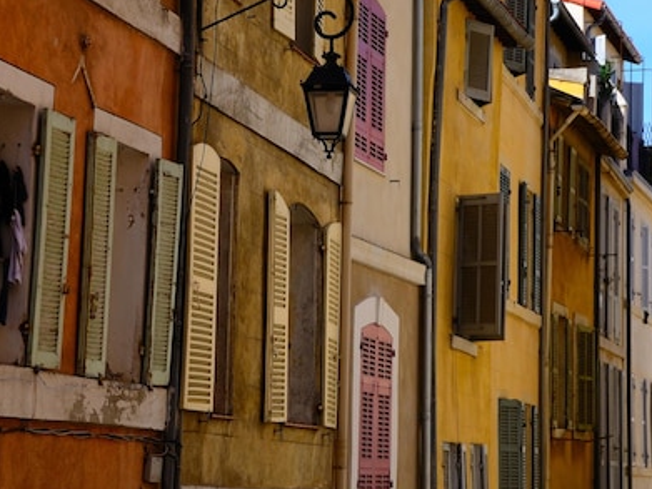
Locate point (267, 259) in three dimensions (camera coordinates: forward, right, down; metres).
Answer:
(12.87, -0.40, 0.10)

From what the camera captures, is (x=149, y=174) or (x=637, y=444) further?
(x=637, y=444)

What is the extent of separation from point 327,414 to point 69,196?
16.5 feet

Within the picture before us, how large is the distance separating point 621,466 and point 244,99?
19183 mm

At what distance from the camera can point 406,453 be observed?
16.8 metres

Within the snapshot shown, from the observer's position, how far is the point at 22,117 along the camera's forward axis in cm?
933

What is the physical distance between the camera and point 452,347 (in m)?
18.6

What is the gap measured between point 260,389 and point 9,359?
3.60 meters

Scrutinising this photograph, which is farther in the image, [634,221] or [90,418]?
[634,221]

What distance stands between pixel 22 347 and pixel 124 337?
1.43 meters

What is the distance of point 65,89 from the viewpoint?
970cm

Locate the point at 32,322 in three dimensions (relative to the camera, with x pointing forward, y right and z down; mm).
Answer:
(9289, -1438, 384)

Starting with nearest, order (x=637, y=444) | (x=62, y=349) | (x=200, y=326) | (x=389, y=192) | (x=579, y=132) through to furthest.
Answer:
(x=62, y=349) < (x=200, y=326) < (x=389, y=192) < (x=579, y=132) < (x=637, y=444)

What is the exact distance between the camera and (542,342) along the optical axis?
76.4 ft

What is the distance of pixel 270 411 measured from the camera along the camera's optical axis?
504 inches

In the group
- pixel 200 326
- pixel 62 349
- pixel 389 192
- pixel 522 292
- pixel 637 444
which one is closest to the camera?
pixel 62 349

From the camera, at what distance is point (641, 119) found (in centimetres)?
3437

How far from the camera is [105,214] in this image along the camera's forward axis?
1016 centimetres

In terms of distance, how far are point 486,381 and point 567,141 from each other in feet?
22.9

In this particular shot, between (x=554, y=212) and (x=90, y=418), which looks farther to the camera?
(x=554, y=212)

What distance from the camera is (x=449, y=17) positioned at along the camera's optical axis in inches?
742

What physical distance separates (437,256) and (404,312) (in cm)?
146

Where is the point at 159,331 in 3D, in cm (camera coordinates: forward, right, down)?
(1089, -96, 50)
